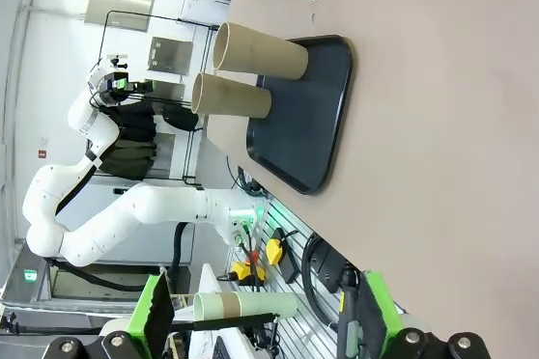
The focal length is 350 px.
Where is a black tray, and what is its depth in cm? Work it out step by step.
Location: (291, 142)
Edge pixels: (283, 179), (312, 37)
Apparent size = √((312 − 283)² + (179 − 37)²) = 145 px
Real size ≈ 26.4 cm
Distance from the camera = focal length × real size ÷ apparent size = 350 × 26.4 ÷ 145 = 63.7 cm
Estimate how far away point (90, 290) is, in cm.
490.2
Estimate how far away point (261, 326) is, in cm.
97.4
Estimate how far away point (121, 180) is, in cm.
410.8
